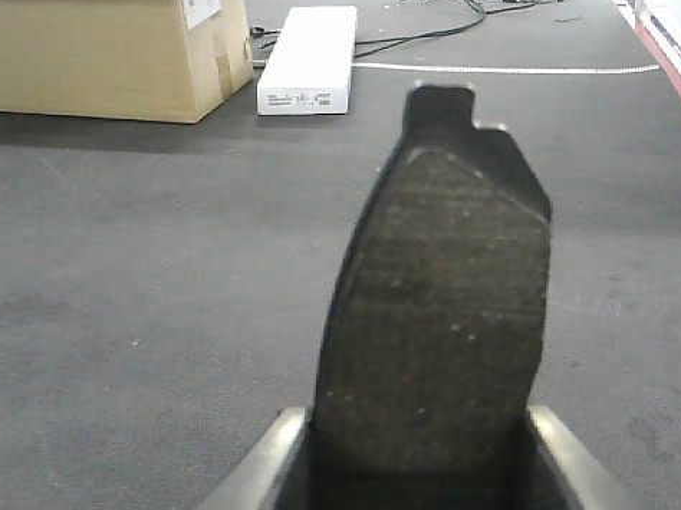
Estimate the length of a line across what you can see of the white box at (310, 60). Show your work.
Real size ~ 13.6 cm
Opposite edges: (269, 60), (351, 60)
Size in pixels = 351 - 269 = 82 px
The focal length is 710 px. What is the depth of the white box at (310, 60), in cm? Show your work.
Distance from the camera = focal length * real size / size in pixels = 710 * 13.6 / 82 = 117.8 cm
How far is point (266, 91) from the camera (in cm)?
108.7
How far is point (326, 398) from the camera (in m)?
0.12
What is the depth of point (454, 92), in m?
0.11
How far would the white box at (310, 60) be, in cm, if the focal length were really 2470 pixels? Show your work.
Distance from the camera = focal length * real size / size in pixels = 2470 * 13.6 / 82 = 409.7 cm
